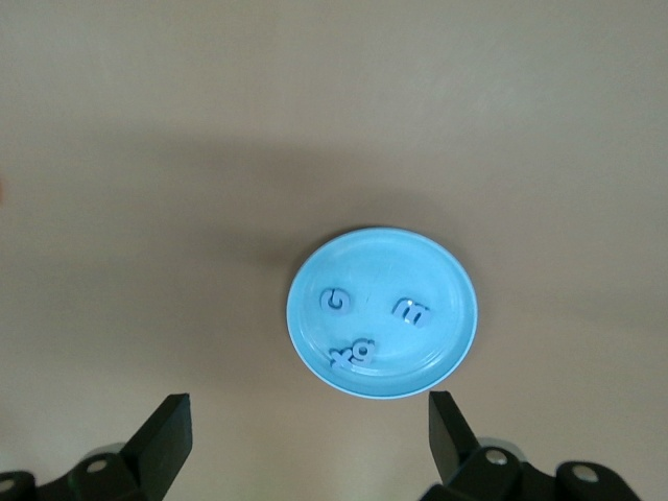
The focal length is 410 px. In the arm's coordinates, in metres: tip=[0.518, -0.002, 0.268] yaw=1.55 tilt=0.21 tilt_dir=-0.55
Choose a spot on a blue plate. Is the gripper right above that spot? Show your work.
Blue plate: pixel (438, 282)
Going straight down, the gripper lands at: (349, 238)
Offset right in the image ≈ 0.092 m
Offset up in the image ≈ -0.051 m
Image right, in the arm's axes = (cos(yaw), sin(yaw)) = (cos(1.55), sin(1.55)) = (0.021, 1.000)
Image up, in the arm's axes = (-sin(yaw), cos(yaw)) = (-1.000, 0.021)
Move = offset right × image right + offset up × image up = 0.092 × (0.021, 1.000) + (-0.051) × (-1.000, 0.021) = (0.053, 0.091) m
Target = tip + move = (0.518, -0.002) + (0.053, 0.091) = (0.571, 0.089) m
Distance to move = √(0.053² + 0.091²) = 0.105 m
Lined up (within 0.02 m)? 0.105 ≥ 0.02, so no
